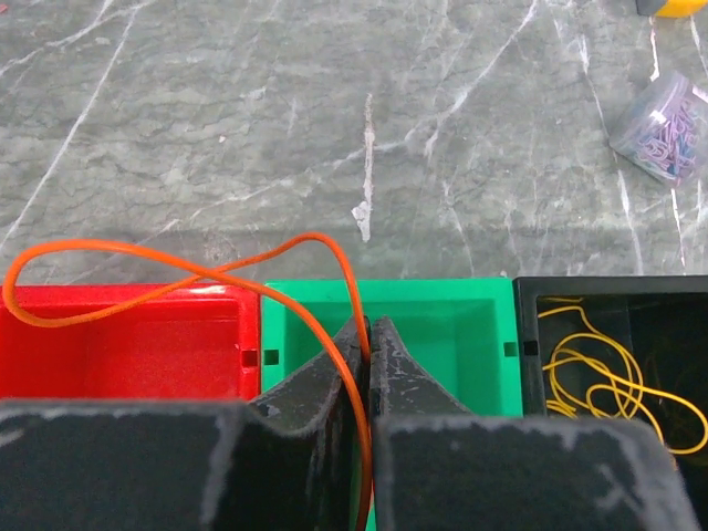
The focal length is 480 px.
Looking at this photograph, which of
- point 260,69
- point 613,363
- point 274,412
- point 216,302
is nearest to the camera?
point 274,412

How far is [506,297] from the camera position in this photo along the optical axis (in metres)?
0.23

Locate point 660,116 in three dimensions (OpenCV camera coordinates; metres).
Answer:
(0.193, -0.093, 0.283)

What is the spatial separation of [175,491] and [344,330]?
9.4cm

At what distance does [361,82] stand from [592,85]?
0.567 ft

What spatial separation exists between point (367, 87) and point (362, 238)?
4.25 inches

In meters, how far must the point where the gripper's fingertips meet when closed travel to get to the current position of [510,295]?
0.10

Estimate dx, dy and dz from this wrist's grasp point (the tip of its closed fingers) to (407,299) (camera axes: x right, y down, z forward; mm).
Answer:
(20, -2, 75)

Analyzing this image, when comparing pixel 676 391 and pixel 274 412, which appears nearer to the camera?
pixel 274 412

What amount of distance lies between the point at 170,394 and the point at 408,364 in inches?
8.85

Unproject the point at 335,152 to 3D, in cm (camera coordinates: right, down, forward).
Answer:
(-1.1, -7.6, 32.2)

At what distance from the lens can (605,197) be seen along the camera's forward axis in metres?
0.33

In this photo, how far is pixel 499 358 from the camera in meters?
0.22

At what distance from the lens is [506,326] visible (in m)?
0.22

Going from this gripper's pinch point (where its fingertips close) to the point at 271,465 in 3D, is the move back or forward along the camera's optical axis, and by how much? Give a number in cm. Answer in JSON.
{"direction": "back", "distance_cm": 10.5}

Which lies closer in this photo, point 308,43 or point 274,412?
point 274,412

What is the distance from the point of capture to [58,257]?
300 mm

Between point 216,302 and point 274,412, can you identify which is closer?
point 274,412

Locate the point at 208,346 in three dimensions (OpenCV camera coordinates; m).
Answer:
(-0.085, 0.048, 0.290)

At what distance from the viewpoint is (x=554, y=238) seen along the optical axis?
318mm

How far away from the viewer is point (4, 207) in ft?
1.00

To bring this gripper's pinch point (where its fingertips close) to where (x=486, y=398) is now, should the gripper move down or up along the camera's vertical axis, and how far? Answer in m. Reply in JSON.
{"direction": "down", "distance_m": 0.050}

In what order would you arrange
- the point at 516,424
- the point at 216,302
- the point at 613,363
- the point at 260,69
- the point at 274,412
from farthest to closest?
the point at 260,69 → the point at 613,363 → the point at 216,302 → the point at 274,412 → the point at 516,424

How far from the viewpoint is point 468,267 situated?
0.31 metres

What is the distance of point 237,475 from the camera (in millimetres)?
35

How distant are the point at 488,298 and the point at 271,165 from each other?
0.17 metres

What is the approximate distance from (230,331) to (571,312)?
21.6 cm
